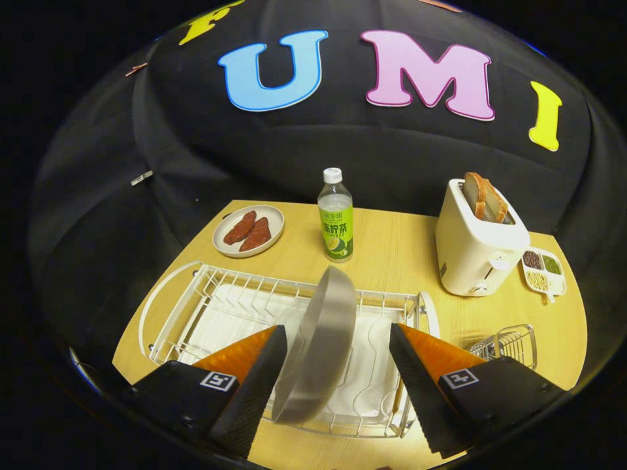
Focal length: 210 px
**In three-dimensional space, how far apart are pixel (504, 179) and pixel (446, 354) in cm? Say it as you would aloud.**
sixty-seven centimetres

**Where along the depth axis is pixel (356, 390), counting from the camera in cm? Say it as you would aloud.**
twenty-two centimetres

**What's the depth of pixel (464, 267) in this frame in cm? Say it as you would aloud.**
twenty-seven centimetres

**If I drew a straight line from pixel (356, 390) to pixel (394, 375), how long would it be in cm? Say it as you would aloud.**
six centimetres

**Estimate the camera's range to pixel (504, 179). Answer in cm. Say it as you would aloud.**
forty-three centimetres

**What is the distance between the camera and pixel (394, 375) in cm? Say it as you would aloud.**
twenty-two centimetres

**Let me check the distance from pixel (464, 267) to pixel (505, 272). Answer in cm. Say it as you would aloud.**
eight centimetres

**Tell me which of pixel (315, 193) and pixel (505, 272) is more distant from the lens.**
pixel (315, 193)

